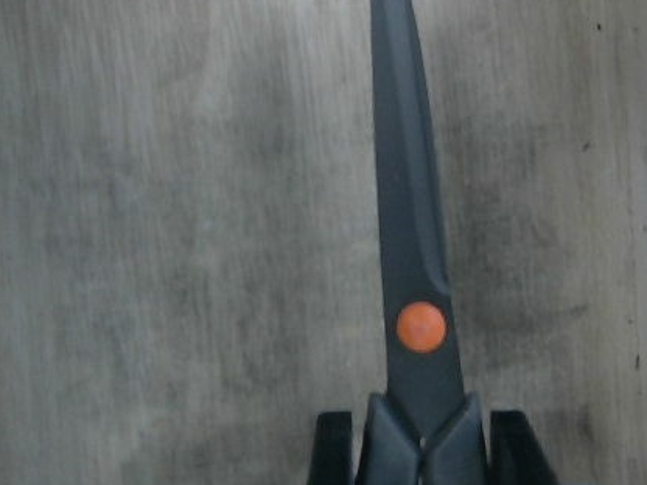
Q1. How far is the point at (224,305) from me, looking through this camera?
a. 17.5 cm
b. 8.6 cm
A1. a

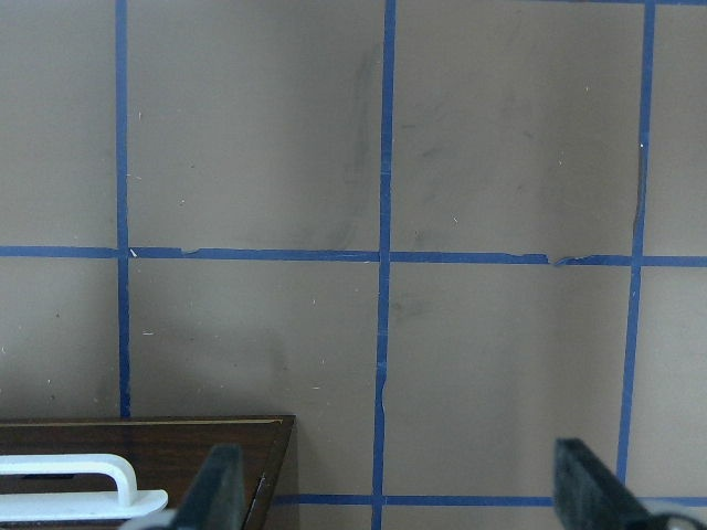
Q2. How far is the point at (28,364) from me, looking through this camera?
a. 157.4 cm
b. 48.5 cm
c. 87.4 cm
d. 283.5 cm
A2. b

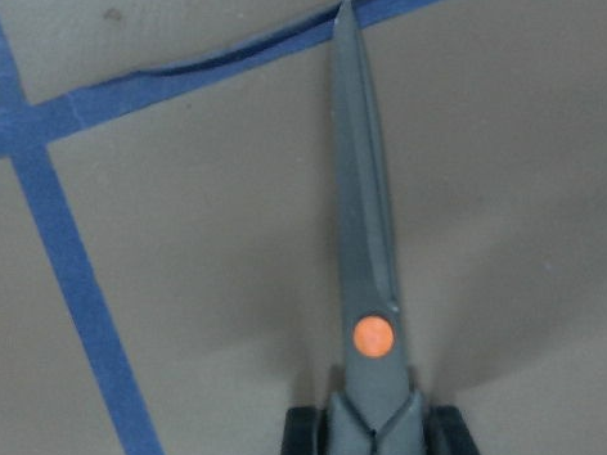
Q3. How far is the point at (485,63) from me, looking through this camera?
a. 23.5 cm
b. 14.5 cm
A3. b

